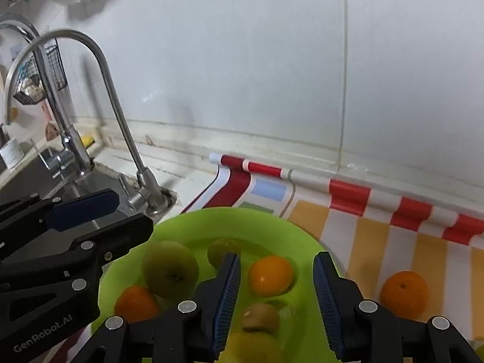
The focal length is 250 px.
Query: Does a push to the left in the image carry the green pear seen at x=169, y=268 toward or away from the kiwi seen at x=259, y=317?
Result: Away from
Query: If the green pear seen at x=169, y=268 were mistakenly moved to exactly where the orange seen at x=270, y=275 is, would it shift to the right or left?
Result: Right
